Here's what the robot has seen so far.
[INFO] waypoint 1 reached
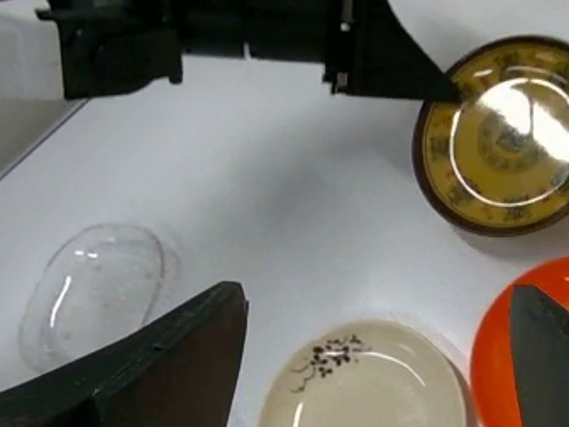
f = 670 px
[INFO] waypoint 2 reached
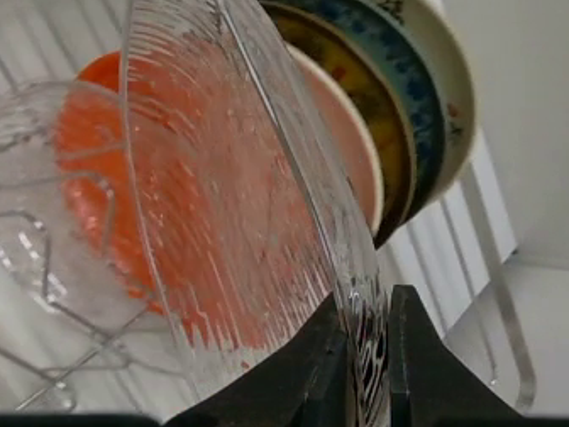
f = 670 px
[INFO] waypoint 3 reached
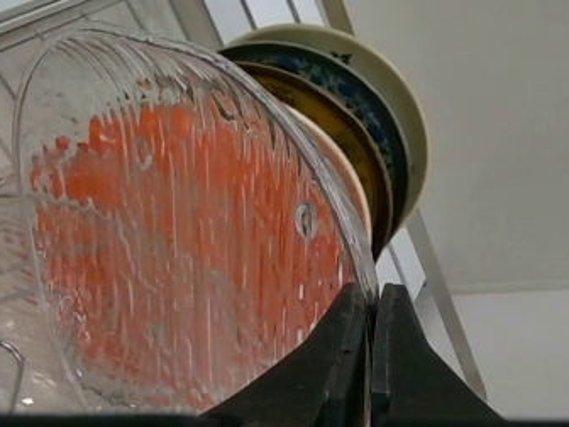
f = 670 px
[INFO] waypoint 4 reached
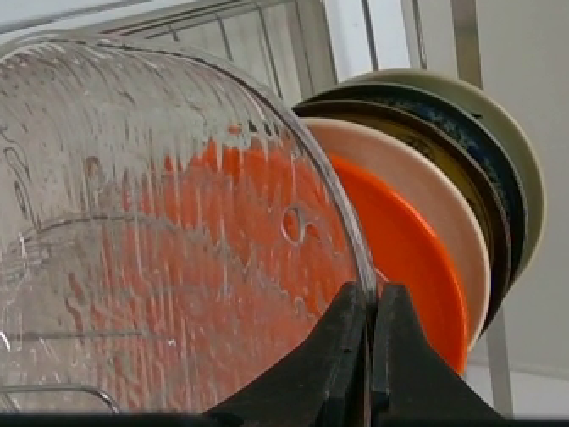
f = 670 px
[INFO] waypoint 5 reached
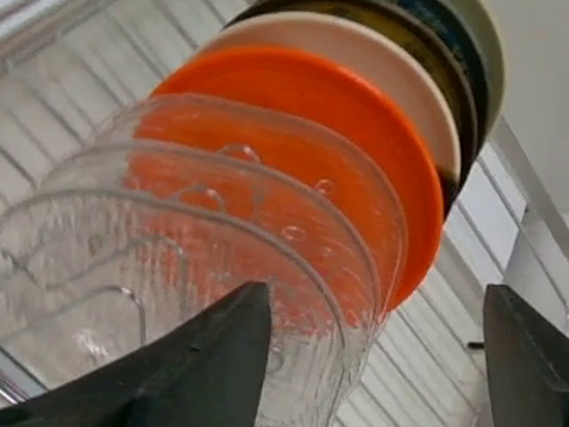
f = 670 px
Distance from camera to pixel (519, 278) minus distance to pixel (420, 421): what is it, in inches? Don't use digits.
seven inches
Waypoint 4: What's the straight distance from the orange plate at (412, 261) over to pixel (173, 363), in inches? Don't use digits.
four inches
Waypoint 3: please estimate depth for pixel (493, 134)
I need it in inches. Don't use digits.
twenty-four inches
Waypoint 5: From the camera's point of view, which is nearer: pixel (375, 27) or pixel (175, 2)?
pixel (375, 27)
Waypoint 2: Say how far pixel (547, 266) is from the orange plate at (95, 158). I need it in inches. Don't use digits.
twenty inches
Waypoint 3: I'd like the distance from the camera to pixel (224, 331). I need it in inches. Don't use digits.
seven inches
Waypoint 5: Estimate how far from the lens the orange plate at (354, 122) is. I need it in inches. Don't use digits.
eleven inches
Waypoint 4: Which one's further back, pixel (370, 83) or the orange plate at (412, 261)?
pixel (370, 83)
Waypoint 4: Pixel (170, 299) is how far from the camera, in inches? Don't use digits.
seven inches
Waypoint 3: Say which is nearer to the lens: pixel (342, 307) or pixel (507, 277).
pixel (342, 307)
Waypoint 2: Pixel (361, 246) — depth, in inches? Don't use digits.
six inches
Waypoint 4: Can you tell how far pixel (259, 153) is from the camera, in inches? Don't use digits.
seven inches
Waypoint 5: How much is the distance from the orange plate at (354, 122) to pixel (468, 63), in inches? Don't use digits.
three inches
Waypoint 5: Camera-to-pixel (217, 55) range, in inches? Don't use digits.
eleven inches
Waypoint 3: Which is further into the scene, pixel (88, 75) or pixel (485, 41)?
pixel (485, 41)
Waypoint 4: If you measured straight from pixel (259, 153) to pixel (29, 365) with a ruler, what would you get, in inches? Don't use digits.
four inches
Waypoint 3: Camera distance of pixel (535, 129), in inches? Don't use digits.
twenty-three inches
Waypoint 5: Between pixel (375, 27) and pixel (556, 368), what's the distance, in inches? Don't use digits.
ten inches
